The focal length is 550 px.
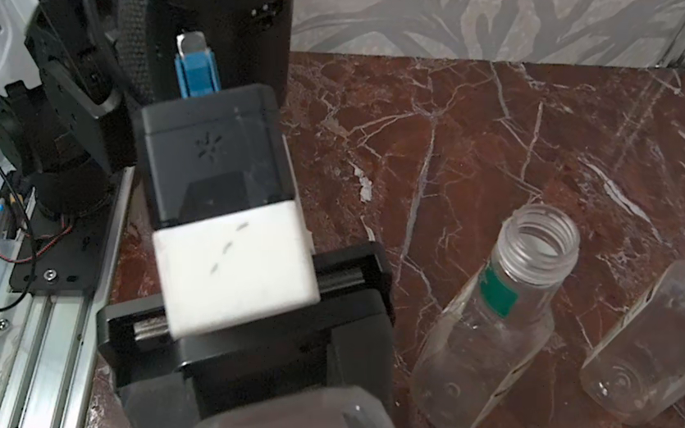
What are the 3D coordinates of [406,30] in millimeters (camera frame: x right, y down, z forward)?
(88, -240, 788)

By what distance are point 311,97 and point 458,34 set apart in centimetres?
26.5

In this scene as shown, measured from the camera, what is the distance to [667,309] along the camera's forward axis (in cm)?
38.2

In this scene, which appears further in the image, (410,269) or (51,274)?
(410,269)

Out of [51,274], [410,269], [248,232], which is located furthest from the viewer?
[410,269]

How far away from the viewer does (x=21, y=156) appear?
16.63 inches

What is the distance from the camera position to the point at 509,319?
32.8 centimetres

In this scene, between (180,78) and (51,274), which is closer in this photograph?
(180,78)

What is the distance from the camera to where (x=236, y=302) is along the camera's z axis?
0.110 metres

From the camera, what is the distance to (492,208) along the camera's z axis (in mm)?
585

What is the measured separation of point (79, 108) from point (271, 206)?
0.173 meters

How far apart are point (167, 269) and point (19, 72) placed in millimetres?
339

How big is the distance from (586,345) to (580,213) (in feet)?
0.492

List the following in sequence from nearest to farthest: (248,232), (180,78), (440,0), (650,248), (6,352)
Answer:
(248,232) < (180,78) < (6,352) < (650,248) < (440,0)

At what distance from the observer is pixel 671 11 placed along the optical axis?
0.790 metres

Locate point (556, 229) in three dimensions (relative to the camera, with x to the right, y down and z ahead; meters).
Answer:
(0.116, 0.008, 0.306)

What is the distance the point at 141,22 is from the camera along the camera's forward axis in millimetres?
184

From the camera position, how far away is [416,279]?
0.519 m

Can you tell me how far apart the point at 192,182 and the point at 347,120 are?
21.29 inches

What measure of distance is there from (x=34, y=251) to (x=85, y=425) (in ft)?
0.513

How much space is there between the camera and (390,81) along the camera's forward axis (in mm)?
696

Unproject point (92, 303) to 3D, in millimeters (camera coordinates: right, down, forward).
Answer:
(-214, 72, 462)

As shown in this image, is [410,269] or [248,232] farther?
[410,269]
